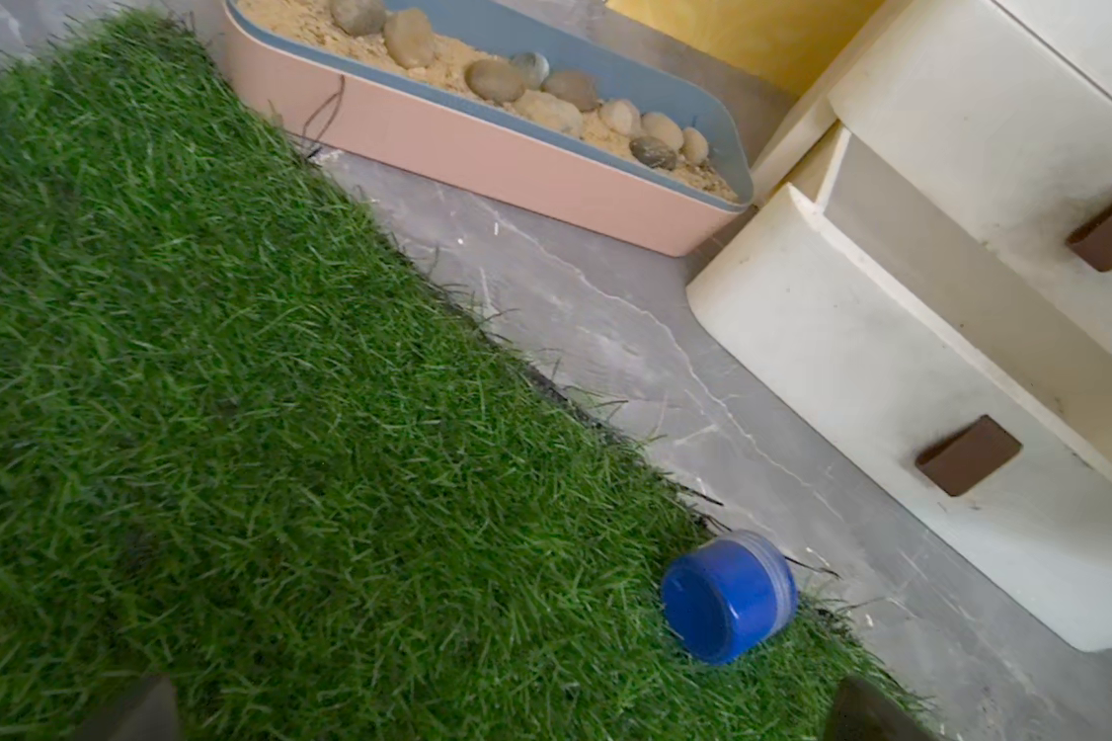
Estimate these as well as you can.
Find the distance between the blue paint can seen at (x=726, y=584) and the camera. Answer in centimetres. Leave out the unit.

21.5

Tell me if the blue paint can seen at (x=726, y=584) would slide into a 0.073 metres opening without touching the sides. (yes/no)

Yes.

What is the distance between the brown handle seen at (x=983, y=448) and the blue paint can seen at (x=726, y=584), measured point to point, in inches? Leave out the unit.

6.4

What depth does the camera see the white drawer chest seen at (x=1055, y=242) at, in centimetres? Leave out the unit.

32.6

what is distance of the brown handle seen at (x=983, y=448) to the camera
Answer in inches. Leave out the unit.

11.5

